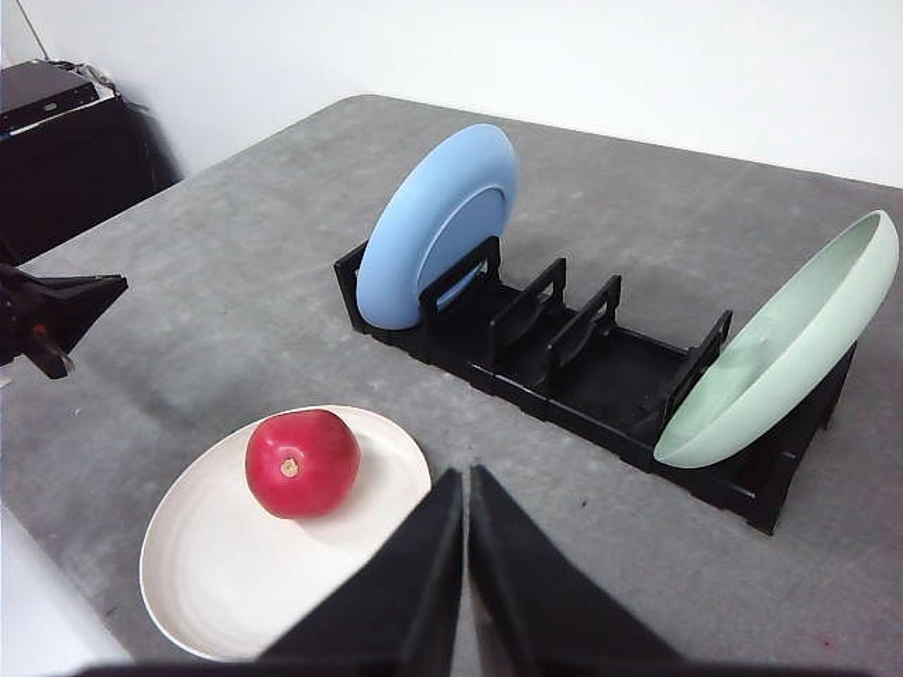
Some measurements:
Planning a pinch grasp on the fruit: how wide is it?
0.076 meters

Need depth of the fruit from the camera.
0.419 meters

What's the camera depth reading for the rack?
0.524 meters

